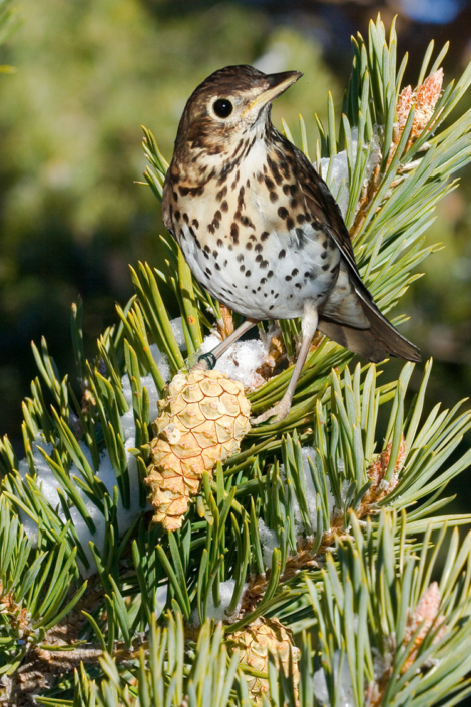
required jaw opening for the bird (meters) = 0.066
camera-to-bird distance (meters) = 0.460
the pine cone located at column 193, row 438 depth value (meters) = 0.337
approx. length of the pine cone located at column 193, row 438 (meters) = 0.048
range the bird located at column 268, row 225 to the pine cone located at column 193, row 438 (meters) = 0.148
